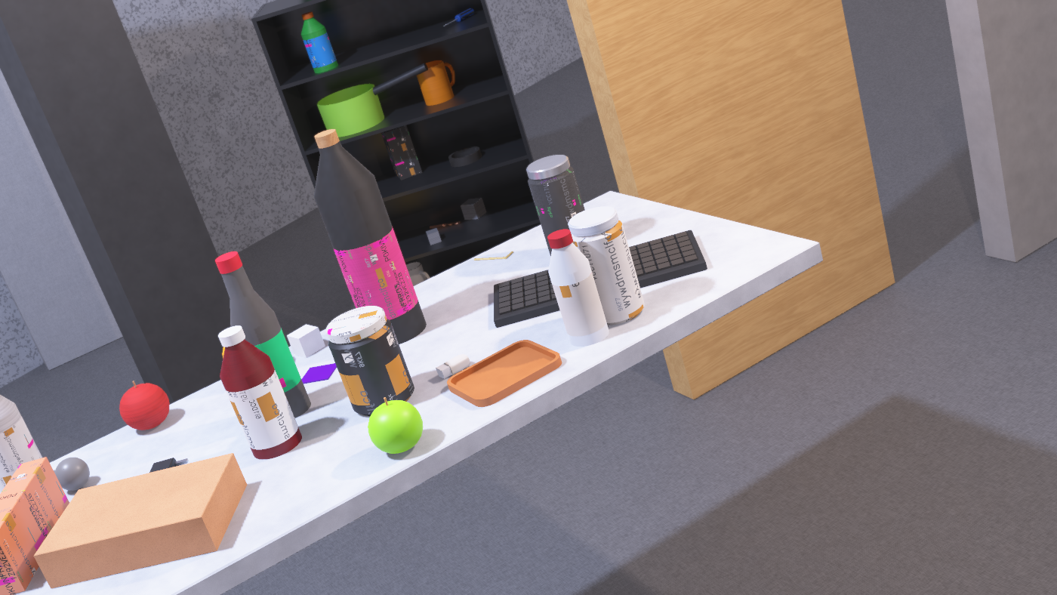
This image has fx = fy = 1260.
the bottle at (257, 397) observed depth = 1.55 m
camera-to-spot at pixel (832, 365) distance = 2.78 m
the plug at (453, 366) camera depth = 1.64 m
the plug at (453, 366)–the spot at pixel (101, 148) distance = 1.68 m
the spot at pixel (85, 516) z-depth = 1.47 m
